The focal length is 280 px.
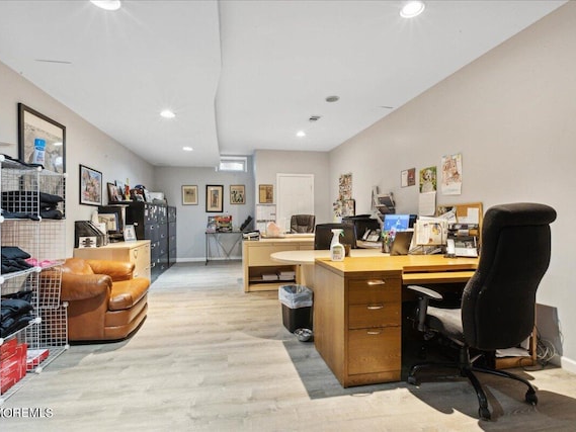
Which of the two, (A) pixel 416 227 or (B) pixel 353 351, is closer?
(B) pixel 353 351

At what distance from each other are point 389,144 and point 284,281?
102 inches

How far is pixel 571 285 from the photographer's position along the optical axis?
6.69 feet

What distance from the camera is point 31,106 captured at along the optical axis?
2528 millimetres

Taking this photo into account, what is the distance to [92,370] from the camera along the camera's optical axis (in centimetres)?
203

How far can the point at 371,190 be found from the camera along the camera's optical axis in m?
4.62

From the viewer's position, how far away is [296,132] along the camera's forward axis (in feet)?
15.9

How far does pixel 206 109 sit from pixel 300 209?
11.1ft

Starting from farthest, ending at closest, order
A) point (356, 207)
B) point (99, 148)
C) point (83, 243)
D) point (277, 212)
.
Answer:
point (277, 212) → point (356, 207) → point (99, 148) → point (83, 243)

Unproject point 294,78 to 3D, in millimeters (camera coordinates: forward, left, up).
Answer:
(2908, -59, 1438)

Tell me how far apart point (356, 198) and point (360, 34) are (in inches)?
125

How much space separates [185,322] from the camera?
9.85 ft

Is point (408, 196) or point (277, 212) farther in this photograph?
point (277, 212)

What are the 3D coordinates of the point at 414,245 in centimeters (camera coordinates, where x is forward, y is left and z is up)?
(264, -117, -27)

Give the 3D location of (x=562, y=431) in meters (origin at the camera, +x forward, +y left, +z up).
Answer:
(1.52, -1.43, -1.13)

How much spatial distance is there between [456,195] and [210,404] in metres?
2.86

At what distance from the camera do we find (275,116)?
4.07 m

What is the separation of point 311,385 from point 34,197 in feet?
7.97

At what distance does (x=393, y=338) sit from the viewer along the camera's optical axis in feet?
6.22

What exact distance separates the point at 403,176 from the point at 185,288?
361cm

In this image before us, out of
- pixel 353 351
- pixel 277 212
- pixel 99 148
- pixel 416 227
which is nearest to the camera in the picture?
pixel 353 351

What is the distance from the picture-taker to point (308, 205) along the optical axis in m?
6.26

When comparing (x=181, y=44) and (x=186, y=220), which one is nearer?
(x=181, y=44)
